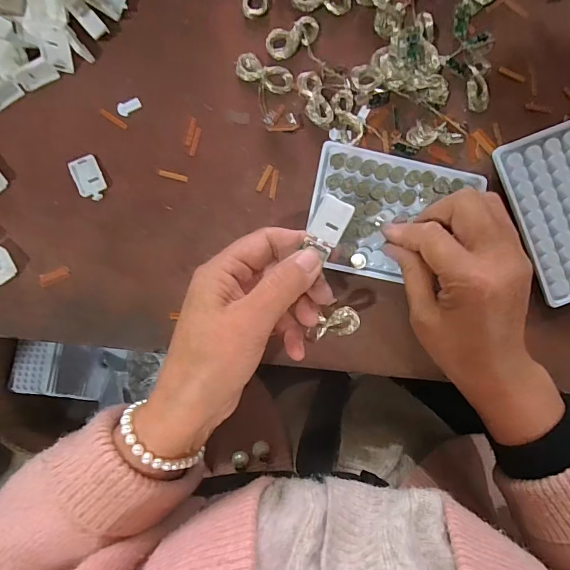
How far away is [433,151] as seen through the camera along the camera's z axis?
330mm

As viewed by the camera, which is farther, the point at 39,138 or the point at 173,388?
the point at 39,138

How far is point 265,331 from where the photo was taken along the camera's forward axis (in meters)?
0.231

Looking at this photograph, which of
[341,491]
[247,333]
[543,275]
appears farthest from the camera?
[543,275]

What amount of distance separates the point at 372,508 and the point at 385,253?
0.594 ft

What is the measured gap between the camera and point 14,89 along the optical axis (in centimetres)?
32.3

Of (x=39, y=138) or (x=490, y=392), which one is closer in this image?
(x=490, y=392)

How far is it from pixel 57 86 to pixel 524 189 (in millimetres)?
366

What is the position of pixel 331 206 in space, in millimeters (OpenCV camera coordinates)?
(28, -45, 245)

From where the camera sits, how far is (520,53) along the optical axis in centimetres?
33.9

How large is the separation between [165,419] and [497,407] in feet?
0.715

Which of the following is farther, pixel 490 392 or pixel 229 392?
pixel 490 392

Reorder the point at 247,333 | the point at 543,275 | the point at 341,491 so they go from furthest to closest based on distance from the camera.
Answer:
the point at 543,275 > the point at 341,491 > the point at 247,333

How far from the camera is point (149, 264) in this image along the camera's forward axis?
0.313 meters

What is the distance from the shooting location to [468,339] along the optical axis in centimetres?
25.3

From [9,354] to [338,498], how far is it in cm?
77.6

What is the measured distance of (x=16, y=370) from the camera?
785mm

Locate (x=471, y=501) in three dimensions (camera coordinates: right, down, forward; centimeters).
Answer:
(18.4, 21.2, 37.0)

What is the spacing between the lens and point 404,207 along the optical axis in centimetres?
31.8

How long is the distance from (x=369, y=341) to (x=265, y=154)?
0.167 meters

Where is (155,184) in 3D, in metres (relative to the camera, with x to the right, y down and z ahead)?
(-0.097, -0.074, 0.321)

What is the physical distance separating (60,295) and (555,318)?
385mm

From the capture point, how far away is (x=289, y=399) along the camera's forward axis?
411mm
